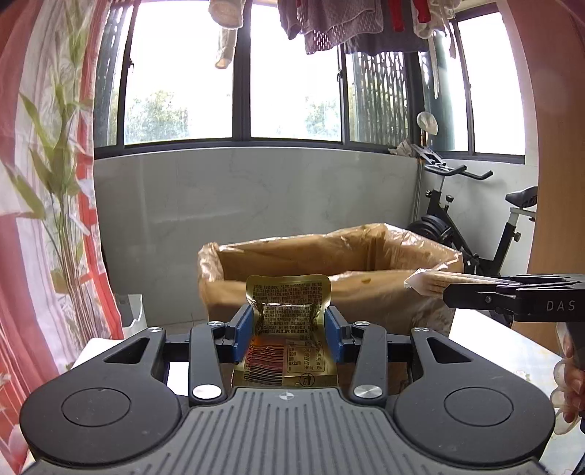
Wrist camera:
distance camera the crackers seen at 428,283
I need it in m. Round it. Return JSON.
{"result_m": 0.25}

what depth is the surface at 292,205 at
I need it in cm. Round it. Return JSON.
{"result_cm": 162}

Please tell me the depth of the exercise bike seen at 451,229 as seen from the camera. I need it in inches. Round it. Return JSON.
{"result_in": 58}

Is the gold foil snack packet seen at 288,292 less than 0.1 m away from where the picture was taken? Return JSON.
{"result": false}

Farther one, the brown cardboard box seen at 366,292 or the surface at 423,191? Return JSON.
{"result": "surface at 423,191"}

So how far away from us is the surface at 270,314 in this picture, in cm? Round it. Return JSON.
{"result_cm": 16}

